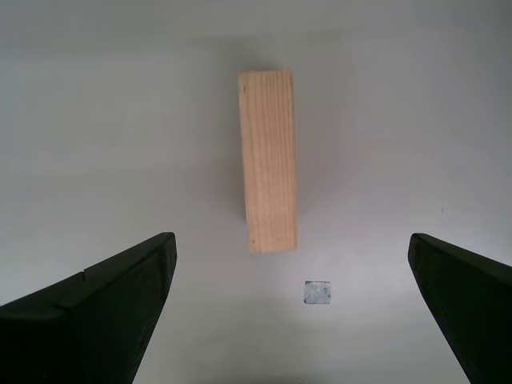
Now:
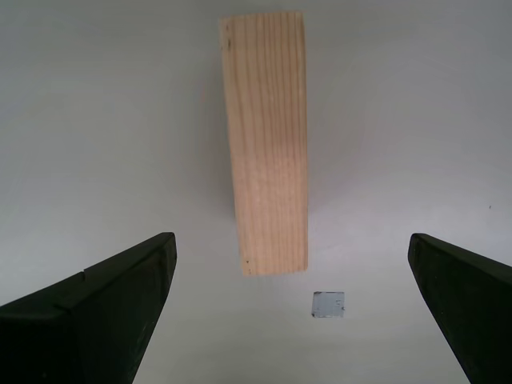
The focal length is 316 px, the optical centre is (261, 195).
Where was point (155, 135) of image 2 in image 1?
[184, 152]
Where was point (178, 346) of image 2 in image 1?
[193, 328]
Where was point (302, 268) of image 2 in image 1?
[293, 247]
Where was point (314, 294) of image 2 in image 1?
[306, 283]
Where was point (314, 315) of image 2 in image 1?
[305, 302]
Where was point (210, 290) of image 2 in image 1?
[221, 278]
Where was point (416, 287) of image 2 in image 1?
[389, 278]
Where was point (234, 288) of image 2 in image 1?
[241, 277]
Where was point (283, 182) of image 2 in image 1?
[279, 182]
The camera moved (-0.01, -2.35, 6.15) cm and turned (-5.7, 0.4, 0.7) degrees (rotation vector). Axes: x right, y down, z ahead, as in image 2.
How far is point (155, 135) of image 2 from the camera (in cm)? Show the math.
In image 1: (184, 152)
Lens distortion: small
Corrected for the turn = (184, 152) rotated by (5.7, -0.4, -0.7) degrees = (179, 120)
Parallax in x = 179 - 155 = 24 px
Pixels from centre = 179 - 261 = -82 px
Depth = (focal length · move right - pixels from centre · move ahead) / parallax = (316 · (-0.01) - (-82) · 6.15) / 24 = (-3.16 - (-504.3)) / 24 = 501.14 / 24 = 20.9 cm
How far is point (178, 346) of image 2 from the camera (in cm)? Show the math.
In image 1: (193, 328)
Lens distortion: small
Corrected for the turn = (193, 328) rotated by (5.7, -0.4, -0.7) degrees = (195, 293)
Parallax in y = 293 - 346 = -53 px
Pixels from centre = 293 - 195 = 98 px
Depth = (focal length · move down - pixels from centre · move ahead) / parallax = (316 · (-2.35) - 98 · 6.15) / (-53) = (-742.6 - 602.7) / (-53) = -1345.3 / (-53) = 25.4 cm
